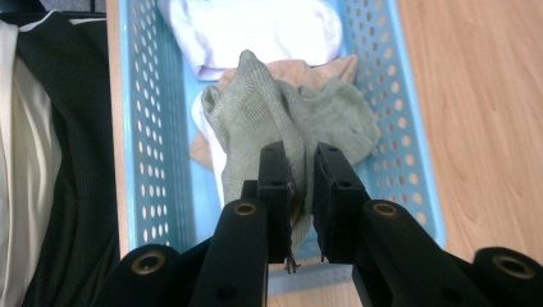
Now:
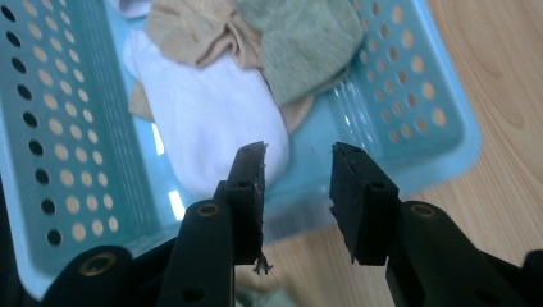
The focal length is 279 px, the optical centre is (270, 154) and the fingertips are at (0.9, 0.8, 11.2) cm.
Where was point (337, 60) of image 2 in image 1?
[357, 155]
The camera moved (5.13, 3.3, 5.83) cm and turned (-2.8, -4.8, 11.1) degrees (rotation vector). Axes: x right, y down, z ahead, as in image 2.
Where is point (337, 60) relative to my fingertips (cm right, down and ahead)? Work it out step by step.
Match in image 1: (357, 155)
Lens distortion: small
With the camera's turn undone = (357, 155) rotated by (2.8, 4.8, -11.1) degrees = (381, 122)
Disparity in y = 122 - 60 = 62 px
Pixels from centre = 122 - 154 = -32 px
Depth = (focal length × move down - pixels from centre × move ahead) / disparity = (279 × 3.3 - (-32) × 5.83) / 62 = (920.7 - (-186.56)) / 62 = 1107.26 / 62 = 17.9 cm
Right of the camera = (x - centre x) × depth / focal length = (337 - 270) × 17.9 / 279 = 4.3 cm
Down from the camera = (y - centre y) × depth / focal length = (60 - 154) × 17.9 / 279 = -6.0 cm
Offset = (right, down, depth) - fingertips = (4.3, -6.0, 17.9) - (0.9, 0.8, 11.2) = (3.4, -6.8, 6.7) cm
Between the fingers? no
